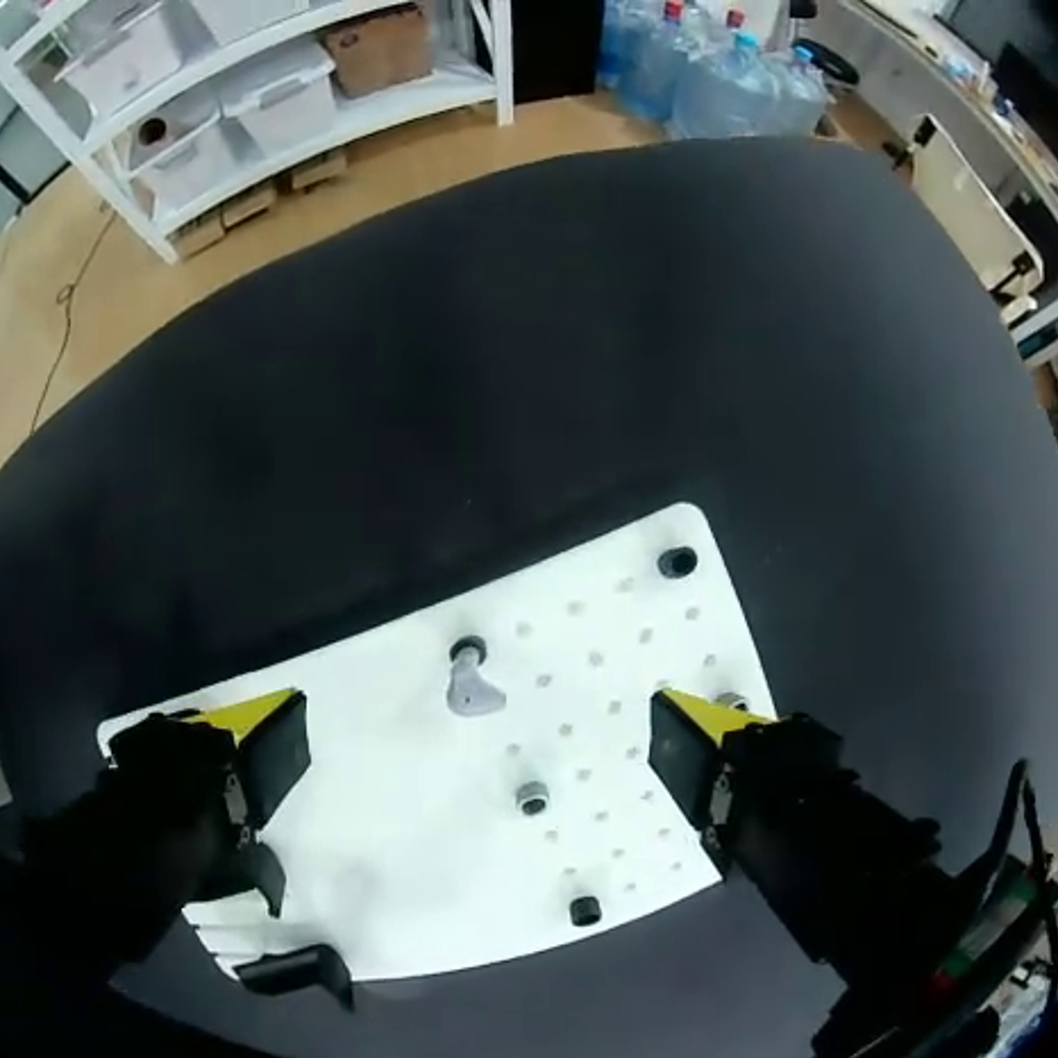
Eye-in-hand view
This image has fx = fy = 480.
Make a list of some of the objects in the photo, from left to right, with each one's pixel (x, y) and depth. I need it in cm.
- brown cardboard box: [205, 230]; 107.4 cm
- brown cardboard box: [259, 198]; 106.5 cm
- brown cardboard box: [332, 164]; 105.9 cm
- white perforated board: [416, 838]; 15.6 cm
- gray plastic knob: [468, 693]; 13.7 cm
- black cylindrical cap: [584, 911]; 14.1 cm
- black cylindrical cap: [673, 564]; 16.1 cm

